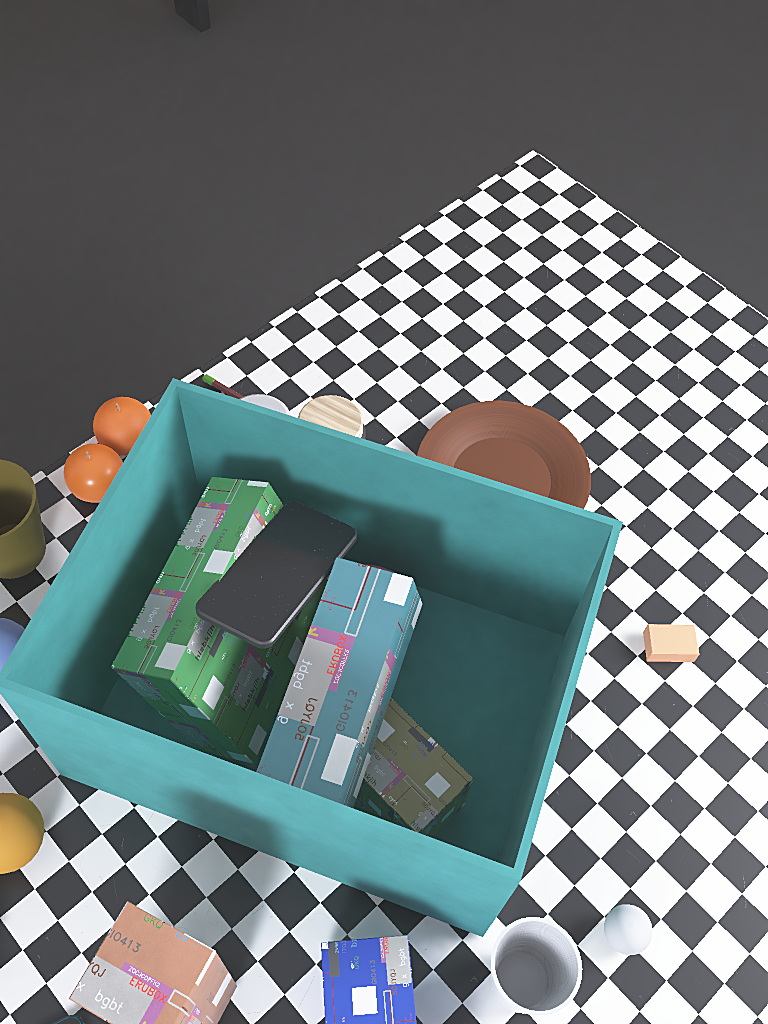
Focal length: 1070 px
Looking at this photo, what's the depth of the phone at column 276, row 574? Use a full sentence. The photo places the phone at column 276, row 574 at a depth of 892mm.
What's the range from the camera to the box at column 412, row 777? Use a full sentence. The photo places the box at column 412, row 777 at a depth of 891mm.
What depth does the camera see the ball at column 628, row 929 at? Use a full sentence. The z-distance from the camera to the ball at column 628, row 929 is 880mm.
Please compare the point at column 404, row 113 and the point at column 479, row 925 and say which is nearer to the camera. Use a full sentence. Of the point at column 404, row 113 and the point at column 479, row 925, the lower depth value goes to the point at column 479, row 925.
What's farther from the viewpoint: the point at column 406, row 596 or the point at column 563, row 315? Use a full sentence. Depth comparison of the point at column 406, row 596 and the point at column 563, row 315: the farther is the point at column 563, row 315.
What is the Euclidean distance between the box at column 412, row 777 and the phone at column 276, row 574? Use a full sentence. The 3D distance between the box at column 412, row 777 and the phone at column 276, row 574 comes to 203mm.
